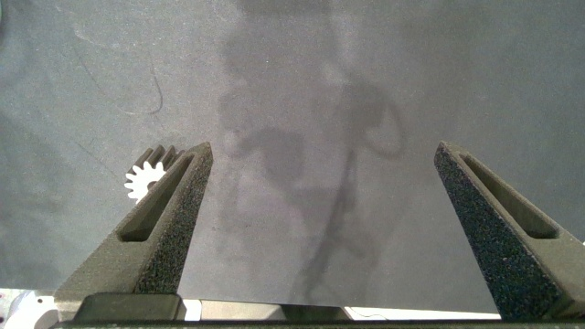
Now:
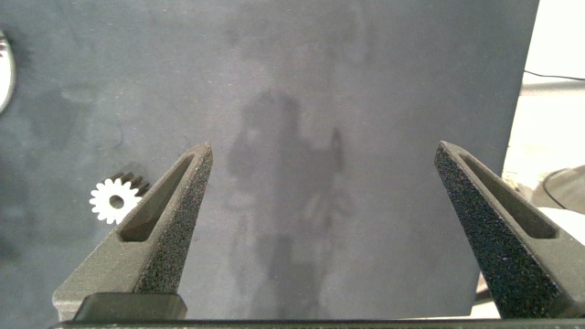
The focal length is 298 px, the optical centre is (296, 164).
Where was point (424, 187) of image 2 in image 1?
[527, 196]
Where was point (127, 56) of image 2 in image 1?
out of view
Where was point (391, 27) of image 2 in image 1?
out of view
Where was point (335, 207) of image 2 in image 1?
[414, 207]
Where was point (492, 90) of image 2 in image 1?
out of view
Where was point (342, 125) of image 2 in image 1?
[454, 114]
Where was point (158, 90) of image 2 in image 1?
[214, 39]
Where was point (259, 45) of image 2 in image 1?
out of view
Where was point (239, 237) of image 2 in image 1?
[295, 227]
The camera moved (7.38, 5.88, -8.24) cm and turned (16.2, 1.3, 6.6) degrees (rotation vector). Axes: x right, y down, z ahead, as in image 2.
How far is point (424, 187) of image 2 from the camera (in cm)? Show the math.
Match in image 1: (527, 196)
Lens distortion: small
Without the rotation = (527, 196) rotated by (-16.2, -1.3, -6.6) degrees = (537, 256)
Parallax in x = 537 − 424 = 113 px
Pixels from centre = 537 − 296 = 241 px
Depth = (focal length × move right − pixels from centre × move ahead) / parallax = (298 × 7.38 − 241 × (-8.24)) / 113 = (2199.24 − (-1985.84)) / 113 = 4185.08 / 113 = 37.0 cm
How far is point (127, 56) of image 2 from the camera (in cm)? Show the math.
Match in image 1: out of view, so can't triangulate
Estimated depth ≈ 30.0 cm
